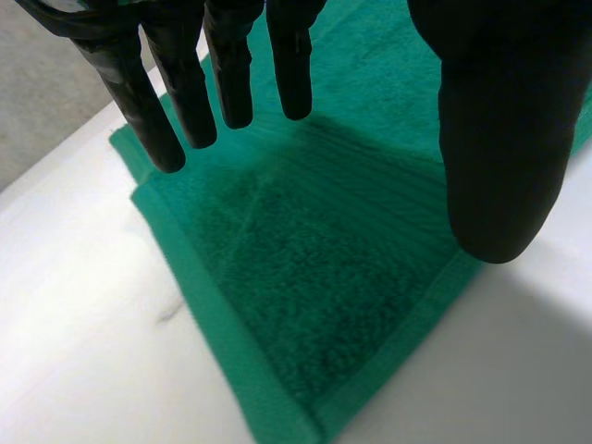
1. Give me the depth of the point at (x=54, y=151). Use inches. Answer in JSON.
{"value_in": 23.0}
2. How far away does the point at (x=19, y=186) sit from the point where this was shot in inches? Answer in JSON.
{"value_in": 21.4}
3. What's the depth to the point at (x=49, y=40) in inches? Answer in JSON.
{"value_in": 21.4}
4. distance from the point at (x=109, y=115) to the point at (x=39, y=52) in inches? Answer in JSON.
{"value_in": 5.2}
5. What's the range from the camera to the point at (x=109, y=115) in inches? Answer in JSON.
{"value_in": 22.3}
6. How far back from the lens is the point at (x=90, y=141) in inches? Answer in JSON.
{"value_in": 20.8}
